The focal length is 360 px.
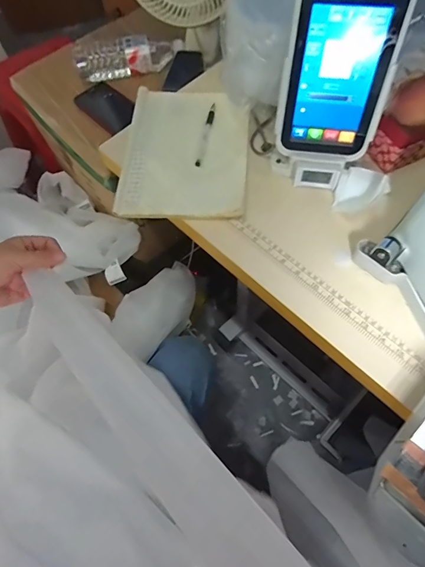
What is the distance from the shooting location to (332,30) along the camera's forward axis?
0.415 m

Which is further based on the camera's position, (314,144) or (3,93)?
(3,93)

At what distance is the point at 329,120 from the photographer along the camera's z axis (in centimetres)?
48.7

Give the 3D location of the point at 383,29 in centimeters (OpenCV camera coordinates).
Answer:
(19.4, -28.8, 40.5)

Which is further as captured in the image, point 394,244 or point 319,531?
point 319,531

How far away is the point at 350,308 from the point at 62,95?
76.2 centimetres

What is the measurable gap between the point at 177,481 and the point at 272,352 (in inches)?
30.68

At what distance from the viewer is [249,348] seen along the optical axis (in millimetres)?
1177

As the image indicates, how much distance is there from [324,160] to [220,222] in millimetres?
177

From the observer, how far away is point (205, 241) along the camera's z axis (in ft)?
1.718

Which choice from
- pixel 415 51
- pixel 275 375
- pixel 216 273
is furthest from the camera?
pixel 216 273

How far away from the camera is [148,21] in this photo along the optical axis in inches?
34.25

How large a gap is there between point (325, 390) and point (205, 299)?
0.483 meters

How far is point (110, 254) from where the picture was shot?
750 millimetres

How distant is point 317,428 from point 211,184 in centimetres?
83.6

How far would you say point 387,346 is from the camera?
1.423ft

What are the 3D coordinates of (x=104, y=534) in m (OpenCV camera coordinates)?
(-0.116, 0.267, 0.382)

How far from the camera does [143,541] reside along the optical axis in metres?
0.384

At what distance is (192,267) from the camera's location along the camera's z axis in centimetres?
126.8

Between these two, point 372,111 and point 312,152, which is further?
point 312,152

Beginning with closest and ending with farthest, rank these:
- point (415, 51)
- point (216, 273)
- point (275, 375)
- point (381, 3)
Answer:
1. point (381, 3)
2. point (415, 51)
3. point (275, 375)
4. point (216, 273)

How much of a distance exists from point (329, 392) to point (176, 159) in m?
0.837

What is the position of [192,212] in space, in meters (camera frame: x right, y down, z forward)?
(-0.028, -0.102, 0.516)
